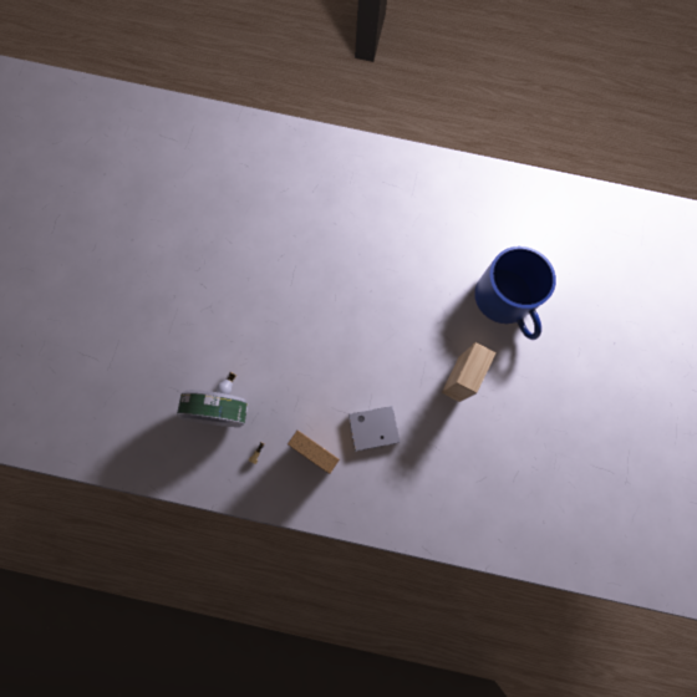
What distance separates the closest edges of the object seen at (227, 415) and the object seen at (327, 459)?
66 millimeters
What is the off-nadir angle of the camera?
14°
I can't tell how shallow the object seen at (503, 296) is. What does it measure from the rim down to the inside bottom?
71 millimeters
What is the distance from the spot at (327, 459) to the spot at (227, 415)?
135 millimeters
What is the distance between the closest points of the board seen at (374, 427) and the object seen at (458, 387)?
74 millimeters
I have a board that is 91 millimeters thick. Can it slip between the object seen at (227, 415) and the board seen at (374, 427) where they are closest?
yes
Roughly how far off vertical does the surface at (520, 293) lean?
90°
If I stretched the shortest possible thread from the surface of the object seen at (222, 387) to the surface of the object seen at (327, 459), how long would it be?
113 millimeters
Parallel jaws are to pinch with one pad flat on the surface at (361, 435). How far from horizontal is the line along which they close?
90°
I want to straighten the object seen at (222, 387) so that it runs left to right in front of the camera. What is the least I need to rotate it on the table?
61°
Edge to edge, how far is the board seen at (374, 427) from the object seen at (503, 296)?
196 millimeters
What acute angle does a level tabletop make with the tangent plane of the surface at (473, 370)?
0°
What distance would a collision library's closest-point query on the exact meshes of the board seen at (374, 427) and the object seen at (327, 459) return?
25 millimeters
